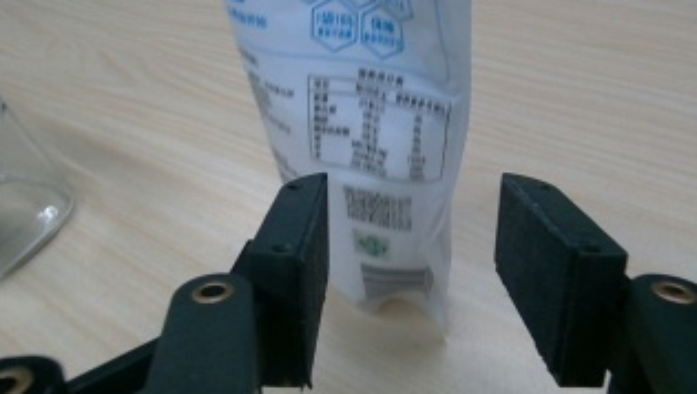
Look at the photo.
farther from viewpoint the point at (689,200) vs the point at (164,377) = the point at (689,200)
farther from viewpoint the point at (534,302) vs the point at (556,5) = the point at (556,5)
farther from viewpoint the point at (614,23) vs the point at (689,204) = the point at (614,23)
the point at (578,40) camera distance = 32.3 centimetres
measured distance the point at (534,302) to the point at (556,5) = 34.4 centimetres
